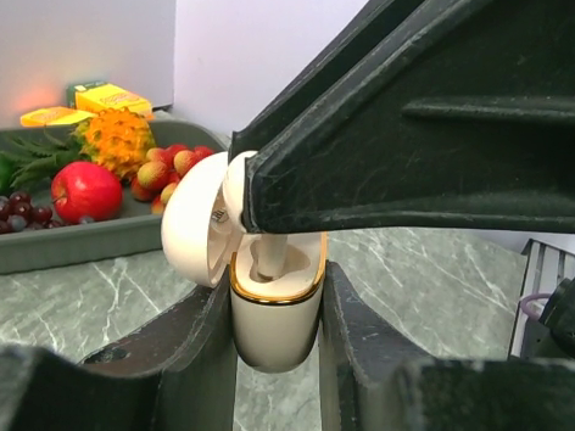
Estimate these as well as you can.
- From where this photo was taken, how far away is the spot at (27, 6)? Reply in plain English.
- Looks like 67.3 cm.
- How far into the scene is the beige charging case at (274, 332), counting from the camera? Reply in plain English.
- 11.2 cm.
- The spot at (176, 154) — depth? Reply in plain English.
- Maybe 66.3 cm.
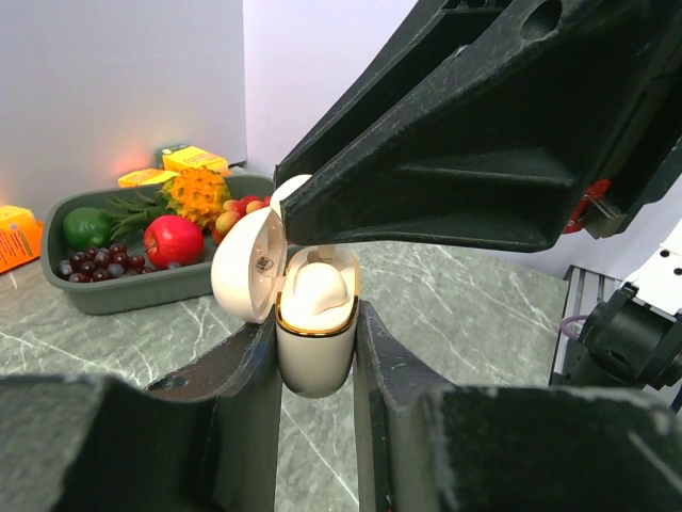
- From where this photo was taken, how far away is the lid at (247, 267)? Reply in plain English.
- Looks like 10.1 cm.
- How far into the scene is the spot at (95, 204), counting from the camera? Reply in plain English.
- 64.0 cm.
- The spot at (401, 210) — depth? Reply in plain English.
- Maybe 12.1 cm.
